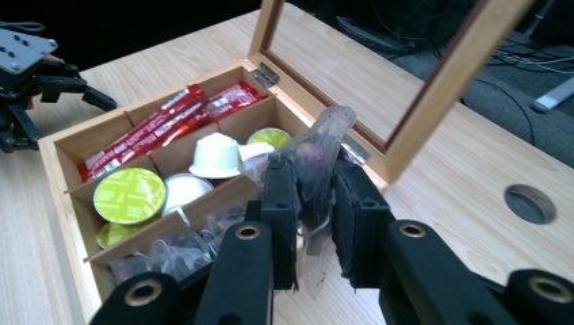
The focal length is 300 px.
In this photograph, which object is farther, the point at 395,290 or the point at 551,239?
the point at 551,239

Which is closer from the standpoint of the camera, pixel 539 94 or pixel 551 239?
pixel 551 239

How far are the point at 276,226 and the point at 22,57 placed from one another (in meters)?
0.377

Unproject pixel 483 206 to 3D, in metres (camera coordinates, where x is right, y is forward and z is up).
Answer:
(0.210, 0.310, -0.047)

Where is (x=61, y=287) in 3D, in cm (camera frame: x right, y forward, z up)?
(-20.3, 26.4, -11.3)

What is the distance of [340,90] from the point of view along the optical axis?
0.279m

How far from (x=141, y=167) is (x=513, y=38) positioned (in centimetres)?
217.4

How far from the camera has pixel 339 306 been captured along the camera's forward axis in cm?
25.2

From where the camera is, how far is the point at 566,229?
0.294m

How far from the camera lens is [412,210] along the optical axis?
0.309 metres

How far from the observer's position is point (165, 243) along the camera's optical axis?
22.6cm

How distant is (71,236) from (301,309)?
0.188 m

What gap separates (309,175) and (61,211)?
22.6 cm

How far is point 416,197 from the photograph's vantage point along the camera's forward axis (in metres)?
0.319

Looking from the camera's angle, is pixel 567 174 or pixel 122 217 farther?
pixel 567 174

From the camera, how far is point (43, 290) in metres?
0.263

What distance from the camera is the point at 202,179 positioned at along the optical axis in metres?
0.270

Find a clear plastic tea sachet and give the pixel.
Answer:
(318,153)
